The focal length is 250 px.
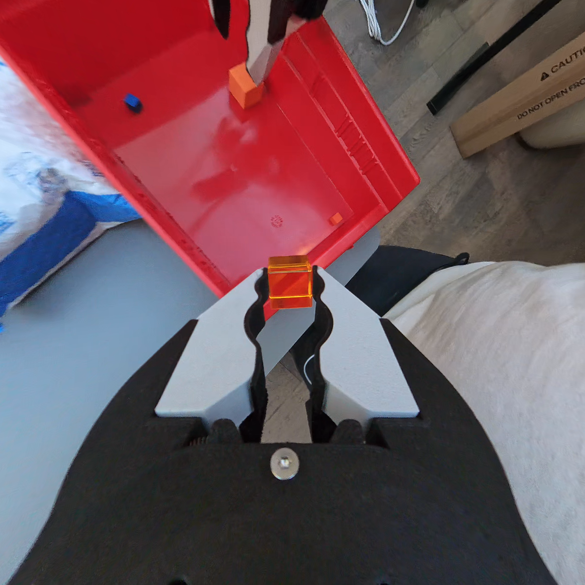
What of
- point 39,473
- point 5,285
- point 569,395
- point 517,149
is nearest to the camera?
point 569,395

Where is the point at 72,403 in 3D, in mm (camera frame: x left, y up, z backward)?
(225, -114, -251)

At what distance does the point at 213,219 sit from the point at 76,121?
128 millimetres

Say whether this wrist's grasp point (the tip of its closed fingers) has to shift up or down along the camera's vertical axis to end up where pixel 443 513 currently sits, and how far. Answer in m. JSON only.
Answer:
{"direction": "down", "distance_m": 0.053}

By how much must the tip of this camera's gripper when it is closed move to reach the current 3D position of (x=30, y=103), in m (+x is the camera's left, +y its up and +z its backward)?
(0.200, 0.131, -0.035)

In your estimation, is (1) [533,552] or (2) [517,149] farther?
(2) [517,149]

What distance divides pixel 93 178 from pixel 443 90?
184.6 cm

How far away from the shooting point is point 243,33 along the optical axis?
26.2cm

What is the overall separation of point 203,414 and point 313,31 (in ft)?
0.976

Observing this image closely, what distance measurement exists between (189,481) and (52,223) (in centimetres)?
23.8

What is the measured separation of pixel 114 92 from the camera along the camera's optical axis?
0.815 feet

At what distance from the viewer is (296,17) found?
7.09 inches

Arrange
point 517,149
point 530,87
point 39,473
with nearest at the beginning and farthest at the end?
point 39,473, point 530,87, point 517,149

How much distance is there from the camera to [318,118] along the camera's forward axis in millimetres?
265

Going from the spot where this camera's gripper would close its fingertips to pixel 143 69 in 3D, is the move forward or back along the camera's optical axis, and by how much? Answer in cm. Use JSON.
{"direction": "forward", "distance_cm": 10.2}

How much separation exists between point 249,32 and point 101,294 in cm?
26.5

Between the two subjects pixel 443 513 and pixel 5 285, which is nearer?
pixel 443 513

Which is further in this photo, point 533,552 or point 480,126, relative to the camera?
point 480,126

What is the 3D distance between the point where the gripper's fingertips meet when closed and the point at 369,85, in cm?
159.3

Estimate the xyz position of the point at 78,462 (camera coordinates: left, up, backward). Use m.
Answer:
(0.047, -0.037, -0.054)

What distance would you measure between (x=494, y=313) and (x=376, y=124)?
22.1 cm

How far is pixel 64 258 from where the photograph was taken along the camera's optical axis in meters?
0.232

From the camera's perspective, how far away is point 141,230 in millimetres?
261

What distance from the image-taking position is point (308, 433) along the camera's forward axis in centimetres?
125.3

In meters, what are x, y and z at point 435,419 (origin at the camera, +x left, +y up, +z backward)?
(-0.036, -0.032, -0.061)

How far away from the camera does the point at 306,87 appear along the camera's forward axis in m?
0.251

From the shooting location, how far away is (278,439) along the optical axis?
1.213 metres
